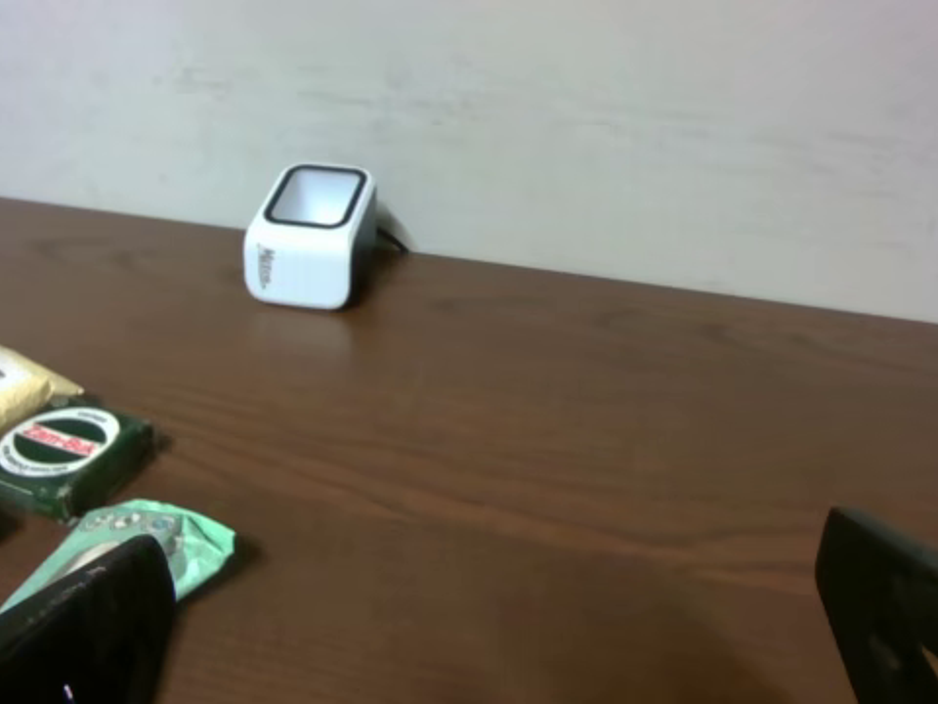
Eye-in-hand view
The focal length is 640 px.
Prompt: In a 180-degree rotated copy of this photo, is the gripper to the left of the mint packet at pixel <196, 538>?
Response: yes

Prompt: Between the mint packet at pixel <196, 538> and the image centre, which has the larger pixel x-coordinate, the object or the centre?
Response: the centre

